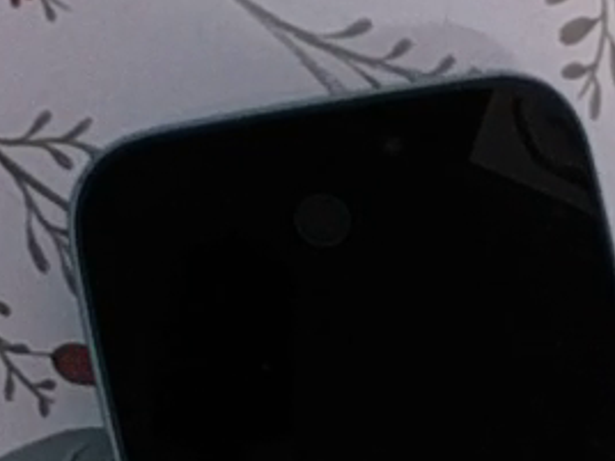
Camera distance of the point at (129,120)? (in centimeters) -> 10.7
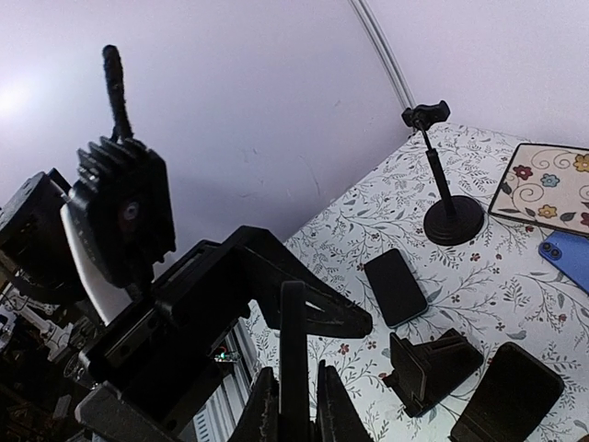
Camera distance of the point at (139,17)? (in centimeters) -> 51.6
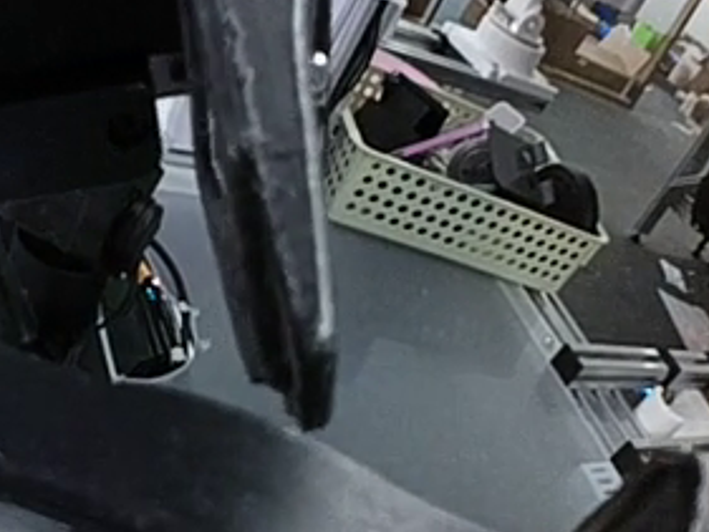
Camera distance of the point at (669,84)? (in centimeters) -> 509.5
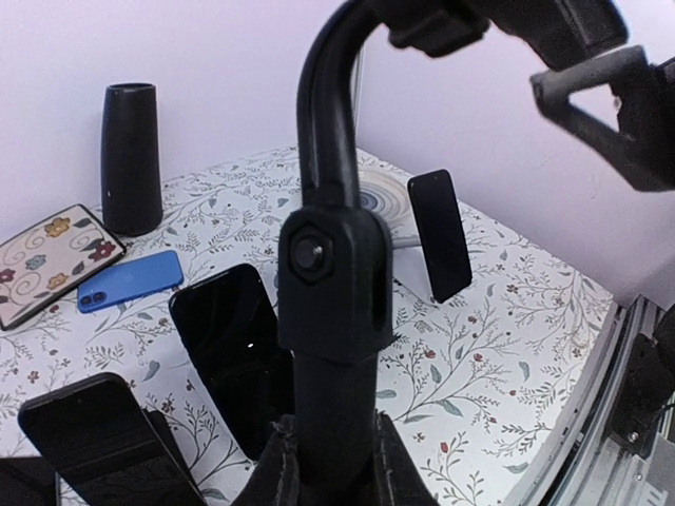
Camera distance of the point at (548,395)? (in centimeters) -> 32.2
